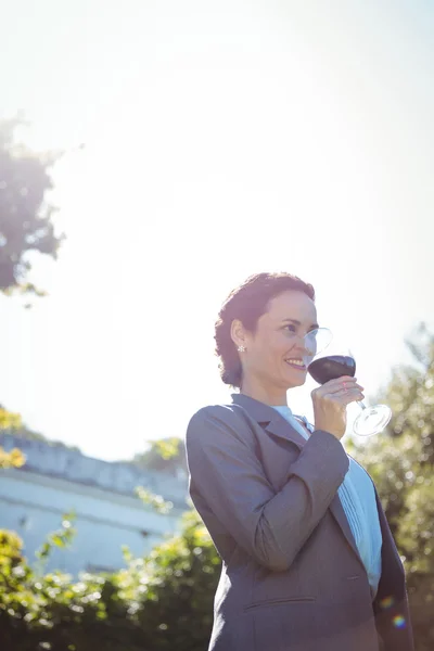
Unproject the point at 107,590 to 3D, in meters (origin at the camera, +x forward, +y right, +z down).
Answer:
(5.70, -1.00, 2.43)

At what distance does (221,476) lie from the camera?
71.1 inches

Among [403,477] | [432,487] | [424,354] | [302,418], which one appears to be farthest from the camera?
[424,354]

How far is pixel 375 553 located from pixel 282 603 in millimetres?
466

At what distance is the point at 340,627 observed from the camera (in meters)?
1.64

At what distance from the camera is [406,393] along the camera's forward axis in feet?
45.7

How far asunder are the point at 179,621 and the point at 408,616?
4.35 meters

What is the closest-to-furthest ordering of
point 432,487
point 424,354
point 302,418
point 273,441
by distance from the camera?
point 273,441 → point 302,418 → point 432,487 → point 424,354

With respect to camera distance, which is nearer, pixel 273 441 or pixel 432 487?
pixel 273 441

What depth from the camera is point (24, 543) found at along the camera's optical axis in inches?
795

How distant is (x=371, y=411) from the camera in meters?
2.14

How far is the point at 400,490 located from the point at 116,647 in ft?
18.3

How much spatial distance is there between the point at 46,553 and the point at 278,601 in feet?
17.0

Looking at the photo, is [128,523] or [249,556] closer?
[249,556]

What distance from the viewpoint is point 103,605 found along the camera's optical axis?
18.3 ft

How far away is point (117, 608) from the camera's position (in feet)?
18.5

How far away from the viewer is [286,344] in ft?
7.17

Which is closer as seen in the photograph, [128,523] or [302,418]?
[302,418]

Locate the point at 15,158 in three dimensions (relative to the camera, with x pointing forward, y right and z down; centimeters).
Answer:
(1003, -325, -269)

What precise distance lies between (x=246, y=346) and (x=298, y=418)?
0.33 meters

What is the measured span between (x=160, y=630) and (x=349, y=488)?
4.37 m

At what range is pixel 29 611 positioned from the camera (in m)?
5.27

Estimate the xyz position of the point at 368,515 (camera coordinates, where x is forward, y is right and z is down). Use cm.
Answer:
(205, 50, 63)
